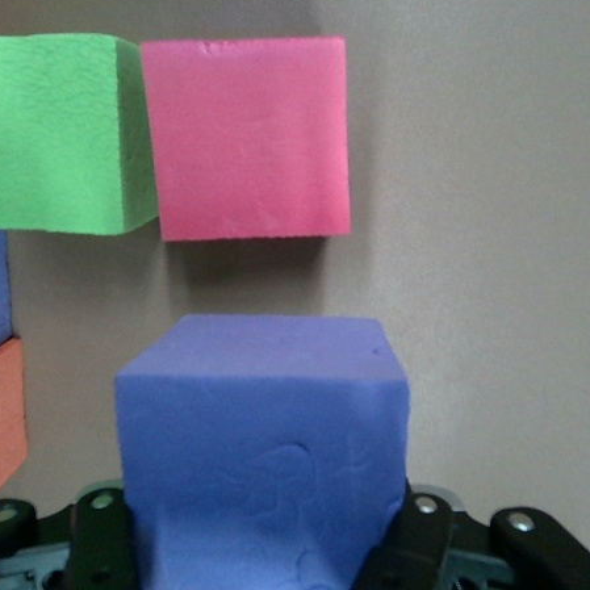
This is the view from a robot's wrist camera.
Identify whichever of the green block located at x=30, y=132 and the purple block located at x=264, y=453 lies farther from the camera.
green block

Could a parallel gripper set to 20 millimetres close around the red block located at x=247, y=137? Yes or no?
no

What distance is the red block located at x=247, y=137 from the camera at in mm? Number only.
151

